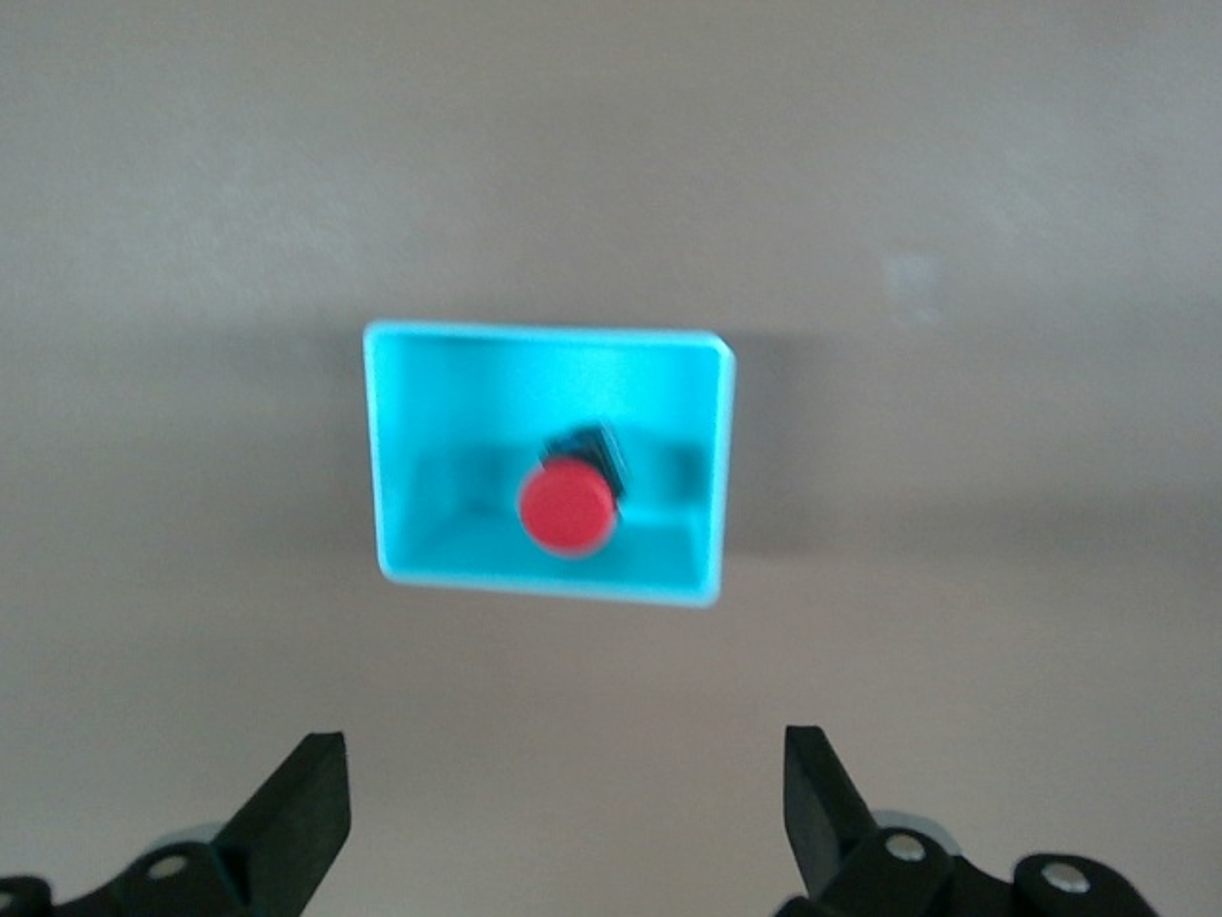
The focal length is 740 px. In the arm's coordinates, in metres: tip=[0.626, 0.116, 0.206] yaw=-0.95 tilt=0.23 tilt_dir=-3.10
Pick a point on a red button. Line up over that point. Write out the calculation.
Red button: pixel (566, 509)
Spot straight below the gripper: (649, 474)
Offset right in the picture ≈ -0.027 m
Offset up in the picture ≈ 0.009 m (as if seen from straight overhead; perspective puts the point's pixel below the landing spot)
Picture right, in the arm's axes = (cos(yaw), sin(yaw)) = (cos(-0.95), sin(-0.95)) = (0.582, -0.813)
Picture up, in the arm's axes = (-sin(yaw), cos(yaw)) = (0.813, 0.582)
Move = offset right * picture right + offset up * picture up = -0.027 * (0.582, -0.813) + 0.009 * (0.813, 0.582) = (-0.008, 0.027) m
Target = tip + move = (0.626, 0.116) + (-0.008, 0.027) = (0.618, 0.143) m
Length of the move = sqrt((-0.008)^2 + 0.027^2) = 0.028 m
Lined up before moving (within 0.02 m)? 0.028 >= 0.02, so no
